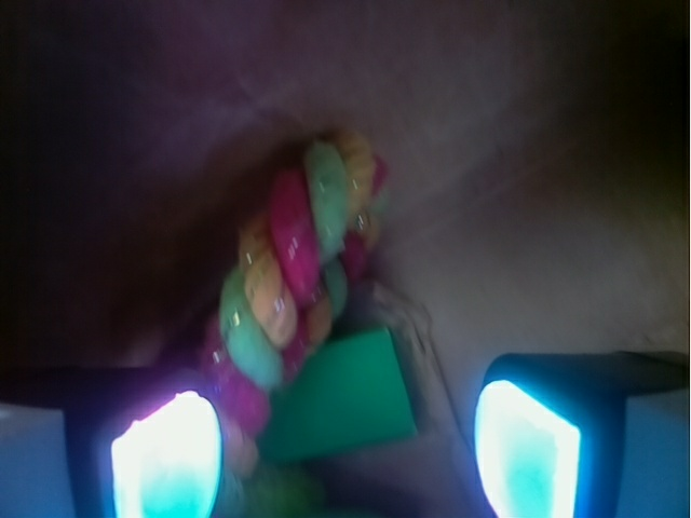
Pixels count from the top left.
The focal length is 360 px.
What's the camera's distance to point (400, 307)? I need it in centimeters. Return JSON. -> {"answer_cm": 11.1}
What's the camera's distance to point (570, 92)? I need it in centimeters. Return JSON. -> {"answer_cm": 10.3}
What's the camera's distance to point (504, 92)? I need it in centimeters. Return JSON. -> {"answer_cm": 10.1}
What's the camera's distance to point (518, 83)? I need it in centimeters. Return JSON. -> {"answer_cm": 10.1}
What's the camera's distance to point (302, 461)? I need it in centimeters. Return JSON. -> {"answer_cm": 10.0}
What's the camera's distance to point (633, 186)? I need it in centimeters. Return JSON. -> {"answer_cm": 10.3}
